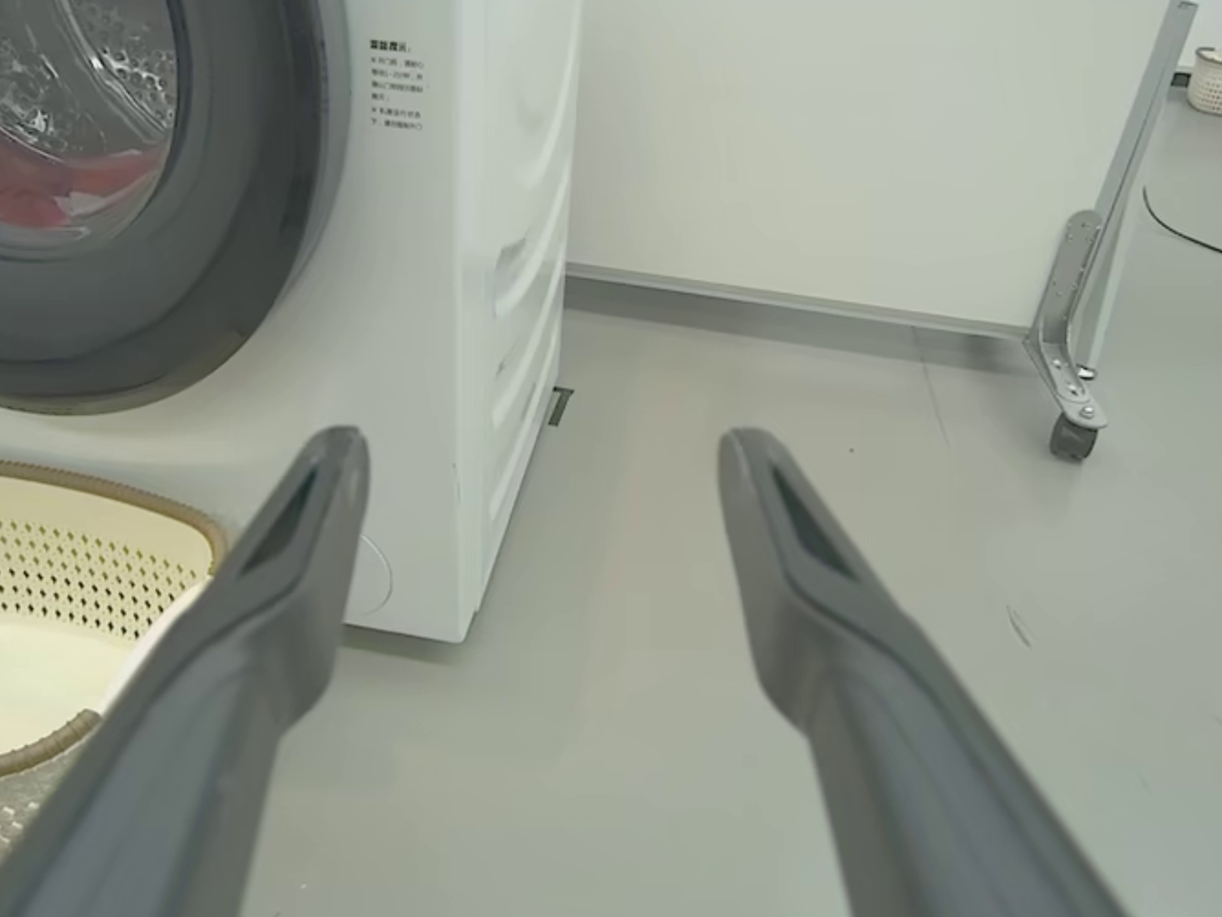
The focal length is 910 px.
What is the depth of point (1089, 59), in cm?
89.5
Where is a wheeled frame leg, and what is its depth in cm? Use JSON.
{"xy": [1082, 421], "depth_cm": 95.7}
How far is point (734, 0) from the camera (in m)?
0.930
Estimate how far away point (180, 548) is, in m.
0.645
